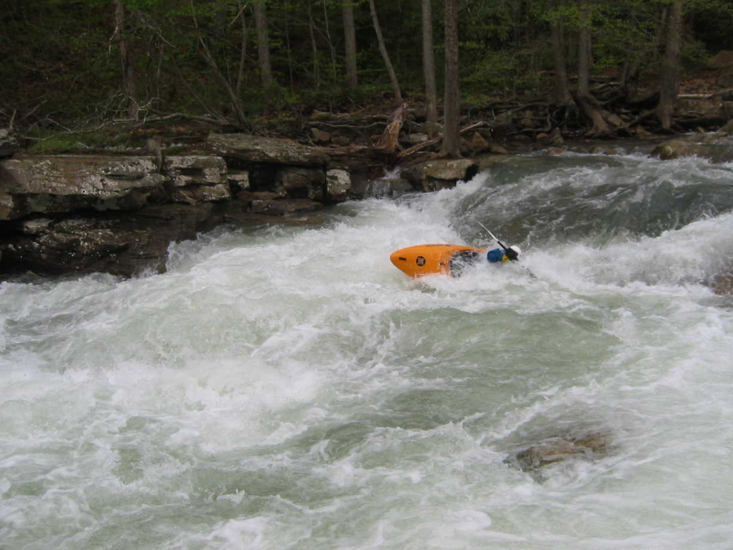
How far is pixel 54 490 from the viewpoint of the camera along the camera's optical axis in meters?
4.12

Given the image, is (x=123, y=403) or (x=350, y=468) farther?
(x=123, y=403)

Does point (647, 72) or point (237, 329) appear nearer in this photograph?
point (237, 329)

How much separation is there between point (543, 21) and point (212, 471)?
13.7 meters

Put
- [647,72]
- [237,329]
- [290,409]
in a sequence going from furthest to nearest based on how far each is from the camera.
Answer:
[647,72] > [237,329] > [290,409]

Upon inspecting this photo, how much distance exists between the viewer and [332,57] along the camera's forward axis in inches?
624

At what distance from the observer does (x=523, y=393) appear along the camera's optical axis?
497 centimetres

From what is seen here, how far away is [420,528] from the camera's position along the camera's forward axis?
3.56 meters

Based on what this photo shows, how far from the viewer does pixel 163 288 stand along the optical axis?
753 cm

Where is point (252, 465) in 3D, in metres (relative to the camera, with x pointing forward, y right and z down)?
(4.34, -0.71, 1.19)

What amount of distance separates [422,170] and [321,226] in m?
2.44

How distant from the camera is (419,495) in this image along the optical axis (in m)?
3.86

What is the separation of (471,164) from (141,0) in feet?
19.4

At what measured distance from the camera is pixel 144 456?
4.47m

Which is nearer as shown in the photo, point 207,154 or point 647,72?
point 207,154

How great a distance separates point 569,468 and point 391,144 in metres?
9.37

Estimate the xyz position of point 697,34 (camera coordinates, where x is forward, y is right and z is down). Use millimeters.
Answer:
(18648, 9332, -6784)

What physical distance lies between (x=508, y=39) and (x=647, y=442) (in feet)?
45.3

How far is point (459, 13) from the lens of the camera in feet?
52.2

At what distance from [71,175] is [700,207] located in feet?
25.0

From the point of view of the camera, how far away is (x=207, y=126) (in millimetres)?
13213

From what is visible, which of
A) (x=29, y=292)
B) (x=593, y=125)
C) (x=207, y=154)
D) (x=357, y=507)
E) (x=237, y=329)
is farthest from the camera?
(x=593, y=125)

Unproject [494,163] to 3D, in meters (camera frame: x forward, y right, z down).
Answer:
(11.42, 2.17, -1.88)
